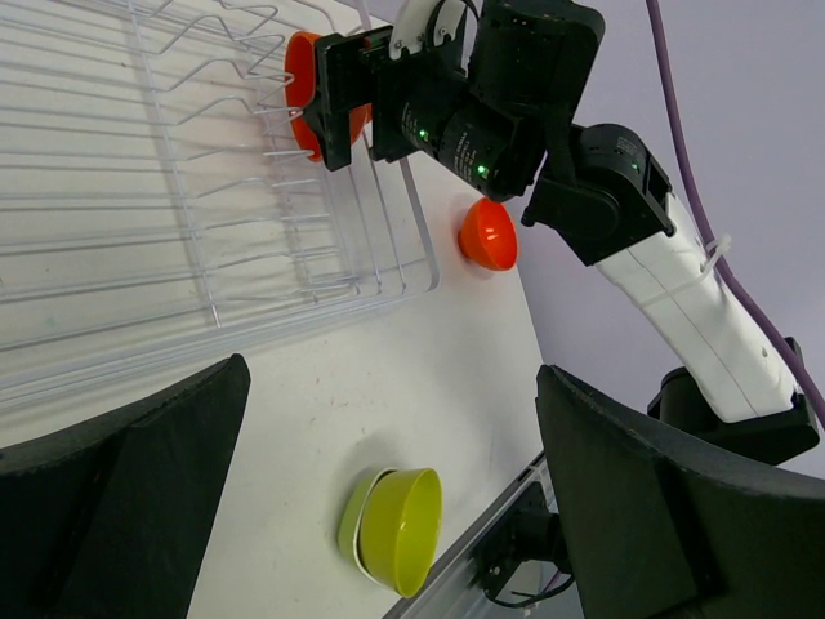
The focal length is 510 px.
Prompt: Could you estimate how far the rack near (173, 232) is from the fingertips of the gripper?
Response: 33.7 cm

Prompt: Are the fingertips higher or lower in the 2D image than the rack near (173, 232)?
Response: lower

